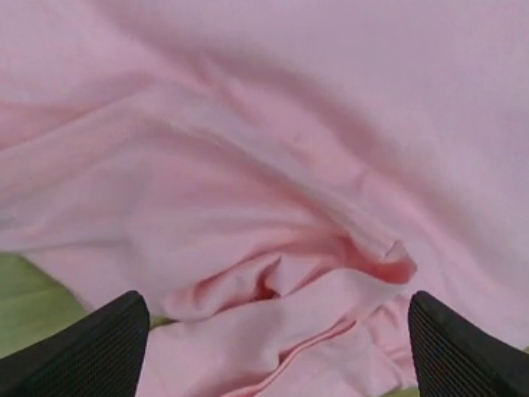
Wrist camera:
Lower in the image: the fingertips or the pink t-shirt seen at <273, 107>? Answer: The fingertips
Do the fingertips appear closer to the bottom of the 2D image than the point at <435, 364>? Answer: No
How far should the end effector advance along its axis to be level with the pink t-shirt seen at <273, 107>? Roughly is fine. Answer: About 13 centimeters
